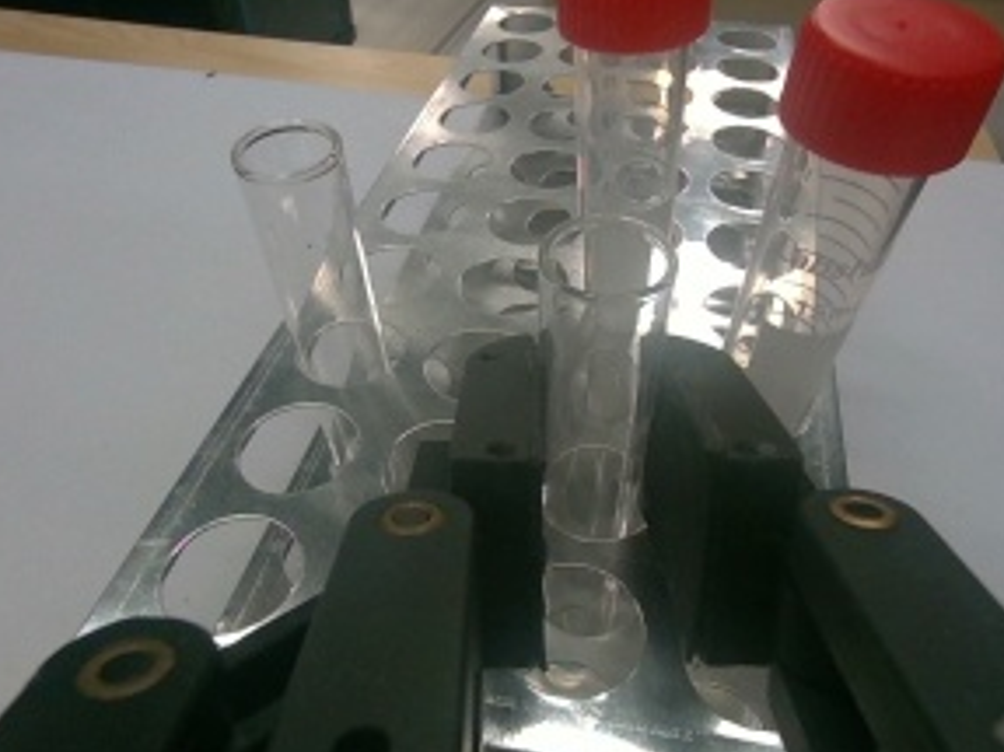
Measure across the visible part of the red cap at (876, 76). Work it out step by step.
Real size ≈ 2.0 cm
Endpoints: (797, 50), (986, 113)
Size in pixels = √((986 - 797)² + (113 - 50)²) = 199 px
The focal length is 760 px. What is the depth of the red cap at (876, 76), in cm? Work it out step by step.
Depth = focal length × real size / size in pixels = 760 × 2.0 / 199 = 7.6 cm
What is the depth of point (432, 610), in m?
0.061
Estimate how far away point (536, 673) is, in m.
0.083
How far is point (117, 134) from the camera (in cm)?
33.9
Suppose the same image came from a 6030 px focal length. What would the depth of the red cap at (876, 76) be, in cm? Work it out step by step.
Depth = focal length × real size / size in pixels = 6030 × 2.0 / 199 = 60.6 cm
